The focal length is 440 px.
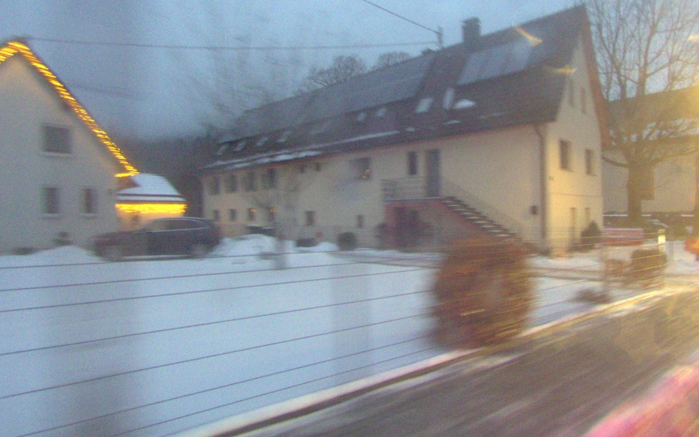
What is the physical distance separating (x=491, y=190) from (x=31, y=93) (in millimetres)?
20065

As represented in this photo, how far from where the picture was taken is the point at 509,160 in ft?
56.7

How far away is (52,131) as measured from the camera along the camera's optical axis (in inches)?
806

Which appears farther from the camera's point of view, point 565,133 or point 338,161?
point 338,161

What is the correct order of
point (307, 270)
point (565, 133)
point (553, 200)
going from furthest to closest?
point (565, 133) > point (553, 200) > point (307, 270)

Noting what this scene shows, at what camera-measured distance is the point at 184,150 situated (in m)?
10.8

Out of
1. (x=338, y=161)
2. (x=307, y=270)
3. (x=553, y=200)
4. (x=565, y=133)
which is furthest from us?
(x=338, y=161)

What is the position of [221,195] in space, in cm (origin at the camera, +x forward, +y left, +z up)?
(3206, 911, 159)

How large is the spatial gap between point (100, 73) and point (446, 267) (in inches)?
136

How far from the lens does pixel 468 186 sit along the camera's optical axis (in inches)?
728

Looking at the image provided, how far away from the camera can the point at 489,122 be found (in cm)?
1728

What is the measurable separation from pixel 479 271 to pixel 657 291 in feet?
16.8

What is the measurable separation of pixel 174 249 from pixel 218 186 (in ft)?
50.6

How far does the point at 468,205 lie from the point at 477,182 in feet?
3.17

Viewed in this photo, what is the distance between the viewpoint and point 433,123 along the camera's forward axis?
63.5 feet

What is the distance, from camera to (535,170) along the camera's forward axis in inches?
651

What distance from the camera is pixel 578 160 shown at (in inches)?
730

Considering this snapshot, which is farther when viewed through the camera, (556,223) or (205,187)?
(205,187)

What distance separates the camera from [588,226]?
63.6 ft

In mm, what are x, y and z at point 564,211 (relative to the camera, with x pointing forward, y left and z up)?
(17067, -8459, 256)

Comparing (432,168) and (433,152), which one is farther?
(433,152)

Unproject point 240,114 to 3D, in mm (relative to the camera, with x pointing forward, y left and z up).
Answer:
(10022, 2419, 2243)

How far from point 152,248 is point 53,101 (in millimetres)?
9136
